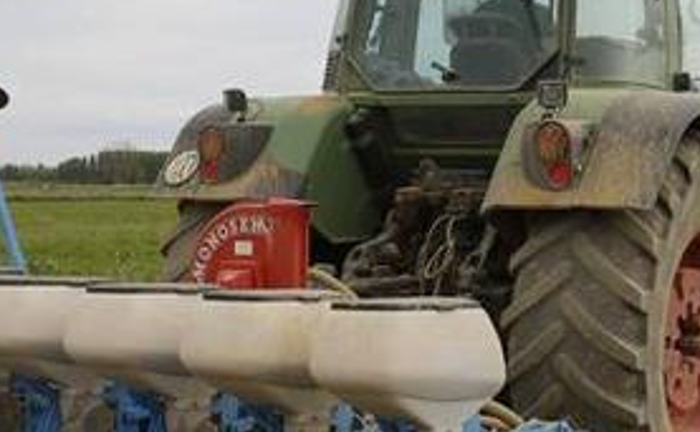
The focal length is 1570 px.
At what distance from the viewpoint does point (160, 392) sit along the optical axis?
12.5 ft

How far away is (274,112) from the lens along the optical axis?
529 centimetres

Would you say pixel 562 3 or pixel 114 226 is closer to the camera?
pixel 562 3

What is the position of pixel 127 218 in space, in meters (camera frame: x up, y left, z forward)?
(-0.06, 4.49, 32.13)

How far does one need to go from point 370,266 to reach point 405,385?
69.1 inches

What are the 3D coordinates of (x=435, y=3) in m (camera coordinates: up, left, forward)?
(0.71, -0.29, 5.27)

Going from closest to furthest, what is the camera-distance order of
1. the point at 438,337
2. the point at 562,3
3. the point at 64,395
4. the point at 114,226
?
the point at 438,337, the point at 64,395, the point at 562,3, the point at 114,226

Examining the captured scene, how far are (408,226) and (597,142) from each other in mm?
1012

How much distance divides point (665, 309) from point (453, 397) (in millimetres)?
1128

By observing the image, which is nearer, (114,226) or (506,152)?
(506,152)

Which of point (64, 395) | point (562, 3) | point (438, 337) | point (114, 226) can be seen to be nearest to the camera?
point (438, 337)

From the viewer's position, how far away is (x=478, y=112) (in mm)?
4976

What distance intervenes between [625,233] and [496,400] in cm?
61

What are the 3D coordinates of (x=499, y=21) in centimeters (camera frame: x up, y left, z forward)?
(62, -48, 504)

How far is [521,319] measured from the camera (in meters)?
4.23

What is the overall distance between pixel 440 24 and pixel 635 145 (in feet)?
3.99

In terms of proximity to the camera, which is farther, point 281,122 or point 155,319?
point 281,122

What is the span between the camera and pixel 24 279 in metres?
4.18

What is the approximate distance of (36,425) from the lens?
4149mm

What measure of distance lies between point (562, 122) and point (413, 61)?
1111 millimetres

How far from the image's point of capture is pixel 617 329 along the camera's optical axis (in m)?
4.10

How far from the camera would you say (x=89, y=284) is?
4023 mm

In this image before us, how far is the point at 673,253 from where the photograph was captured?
14.1 feet
